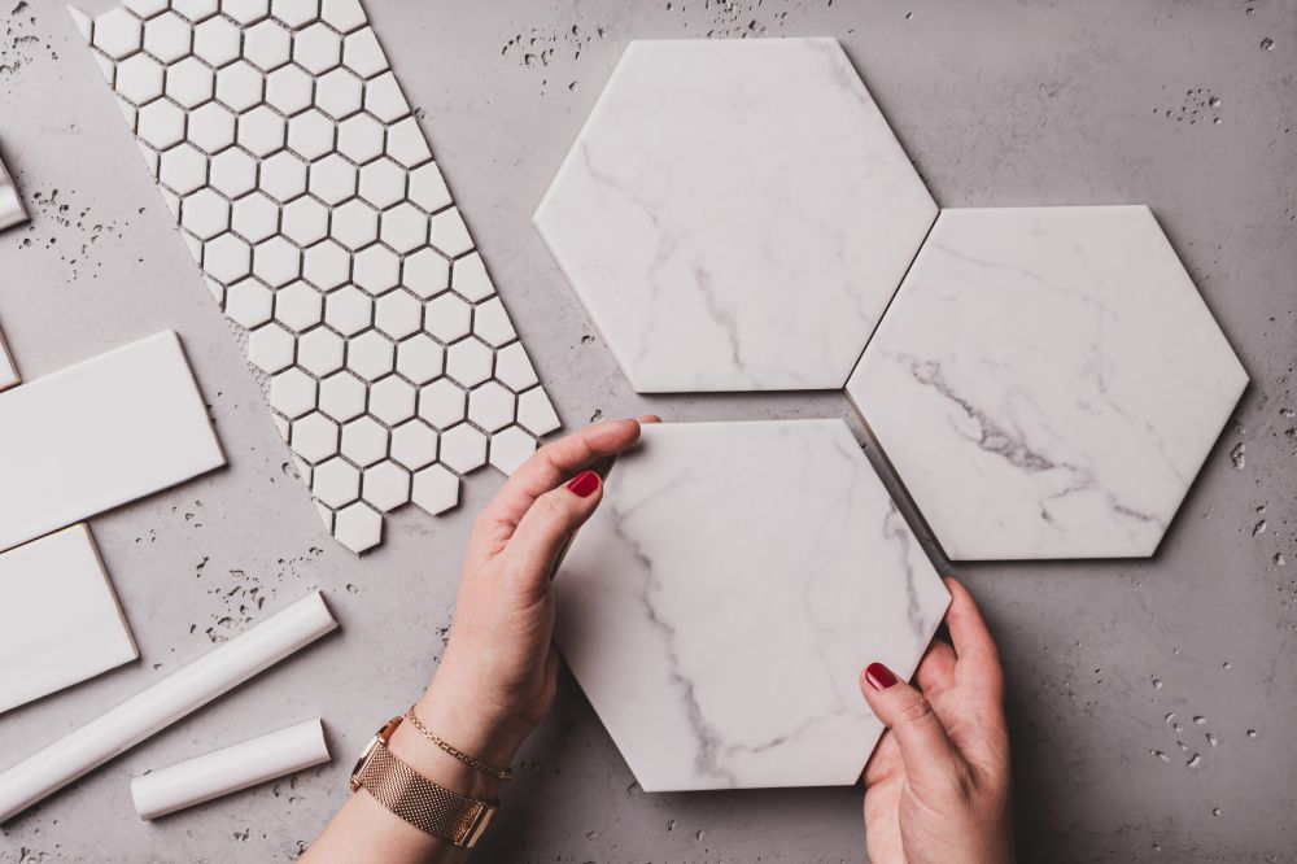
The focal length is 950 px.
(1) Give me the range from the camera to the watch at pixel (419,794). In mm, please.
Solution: 440 mm from the camera.
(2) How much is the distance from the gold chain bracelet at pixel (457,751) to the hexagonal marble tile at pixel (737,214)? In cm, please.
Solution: Around 29.3 cm.
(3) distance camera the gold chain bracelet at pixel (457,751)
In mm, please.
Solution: Roughly 444 mm.
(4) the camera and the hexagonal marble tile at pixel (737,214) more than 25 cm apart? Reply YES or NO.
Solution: YES.
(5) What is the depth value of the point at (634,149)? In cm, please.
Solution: Roughly 47.8 cm from the viewpoint.
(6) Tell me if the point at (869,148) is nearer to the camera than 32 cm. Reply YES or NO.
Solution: NO.
